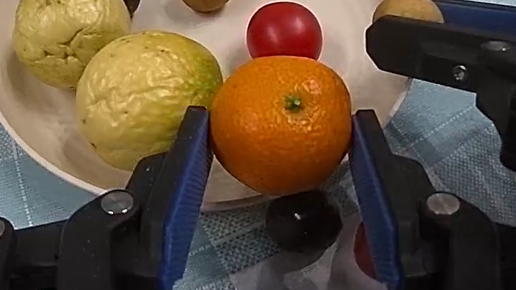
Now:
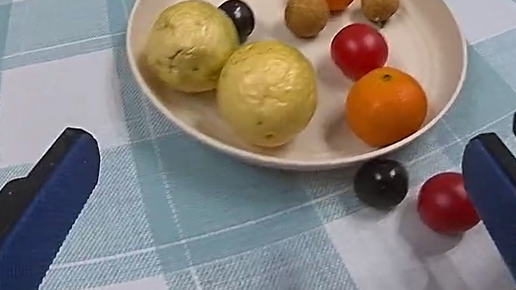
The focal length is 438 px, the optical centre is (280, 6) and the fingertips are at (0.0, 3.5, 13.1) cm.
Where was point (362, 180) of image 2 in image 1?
[276, 216]
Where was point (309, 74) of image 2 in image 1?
[200, 66]
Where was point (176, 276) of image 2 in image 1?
out of view
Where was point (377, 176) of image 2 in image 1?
[297, 214]
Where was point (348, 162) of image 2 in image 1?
[253, 193]
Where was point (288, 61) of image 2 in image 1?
[171, 48]
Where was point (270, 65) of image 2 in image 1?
[143, 56]
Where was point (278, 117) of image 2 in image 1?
[147, 128]
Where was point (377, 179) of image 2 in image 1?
[297, 217]
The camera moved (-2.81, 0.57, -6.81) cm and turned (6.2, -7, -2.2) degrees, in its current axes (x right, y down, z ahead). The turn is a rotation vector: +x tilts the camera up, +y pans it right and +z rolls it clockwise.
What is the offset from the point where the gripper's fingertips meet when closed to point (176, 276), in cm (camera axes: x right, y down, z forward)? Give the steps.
Same point in image 1: out of view, so can't triangulate
Depth ≈ 17.2 cm
Right of the camera ≈ -4.8 cm
Down from the camera ≈ 12.6 cm
From the fingertips = (right, down, depth) - fingertips = (-4.8, 12.6, 17.2) - (0.0, 3.5, 13.1) = (-4.8, 9.1, 4.1) cm
Would closing now pinch that exact spot? no
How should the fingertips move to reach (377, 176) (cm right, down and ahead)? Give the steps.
Same point in image 1: (297, 214)
Lens distortion: large, but it has little effect on this depth
With the camera's turn undone = (297, 214) rotated by (-6.2, 7, 2.2) degrees = (344, 280)
Disparity in y = 280 - 176 = 104 px
Pixels from centre = 280 - 6 = 274 px
Depth = (focal length * move down - pixels from centre * move ahead) / disparity = (438 * 0.57 - 274 * (-6.81)) / 104 = (249.66 - (-1865.94)) / 104 = 2115.6 / 104 = 20.3 cm
Right of the camera ≈ 4.9 cm
Down from the camera ≈ 8.5 cm
From the fingertips = (right, down, depth) - fingertips = (4.9, 8.5, 20.3) - (0.0, 3.5, 13.1) = (4.9, 5.0, 7.2) cm
Would closing now pinch that exact spot? no
